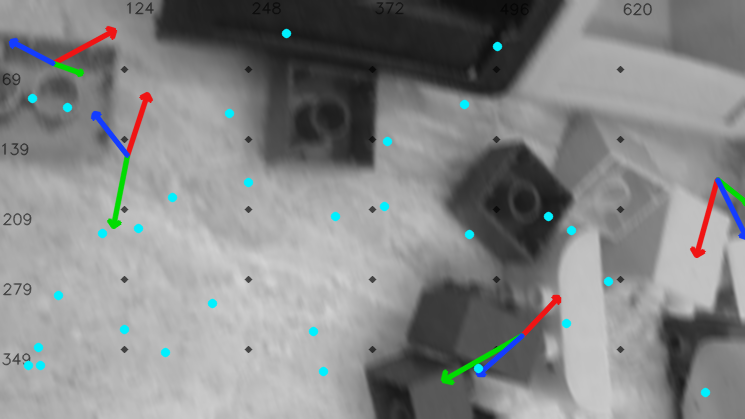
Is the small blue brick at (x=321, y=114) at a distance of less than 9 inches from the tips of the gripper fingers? Yes.
